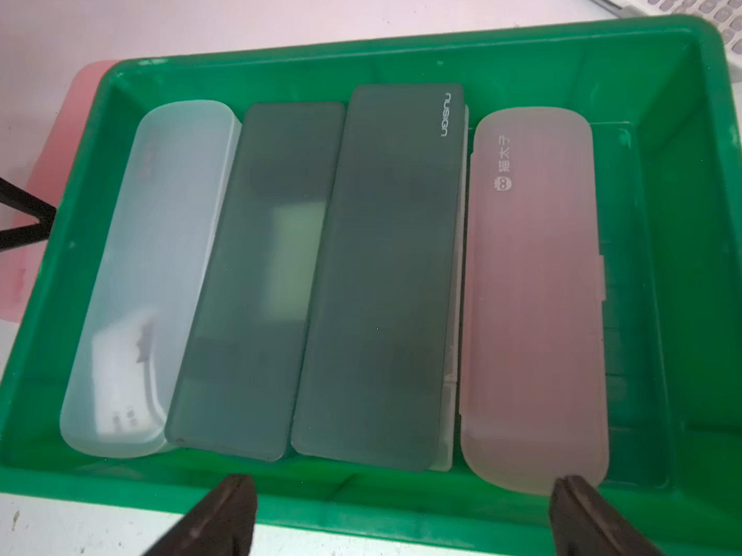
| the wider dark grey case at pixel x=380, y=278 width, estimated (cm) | 8 |
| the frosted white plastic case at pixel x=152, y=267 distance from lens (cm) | 22 |
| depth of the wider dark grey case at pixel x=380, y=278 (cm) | 19 |
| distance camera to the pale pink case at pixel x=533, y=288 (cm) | 21 |
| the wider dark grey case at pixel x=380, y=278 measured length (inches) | 8 |
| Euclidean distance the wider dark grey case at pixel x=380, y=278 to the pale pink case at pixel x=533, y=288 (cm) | 9 |
